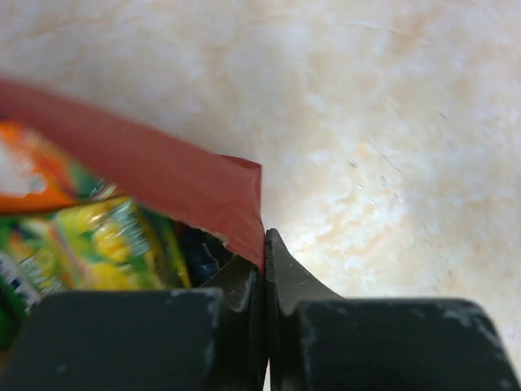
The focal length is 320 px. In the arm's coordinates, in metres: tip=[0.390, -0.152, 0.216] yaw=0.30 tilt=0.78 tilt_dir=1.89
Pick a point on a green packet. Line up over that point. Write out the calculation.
Green packet: at (111, 244)
Spot straight below the gripper: (272, 197)
Gap right in the picture ≈ -0.100 m
Gap up in the picture ≈ -0.016 m
Picture right, in the arm's axes = (cos(yaw), sin(yaw)) = (cos(0.30), sin(0.30)) = (0.955, 0.296)
Picture up, in the arm's axes = (-sin(yaw), cos(yaw)) = (-0.296, 0.955)
Move = gap right × picture right + gap up × picture up = -0.100 × (0.955, 0.296) + (-0.016) × (-0.296, 0.955) = (-0.091, -0.045) m
New position = tip + move = (0.390, -0.152) + (-0.091, -0.045) = (0.299, -0.197) m
Length of the move = √((-0.091)² + (-0.045)²) = 0.102 m
Lined up before the move (within 0.02 m)? 0.102 ≥ 0.02, so no
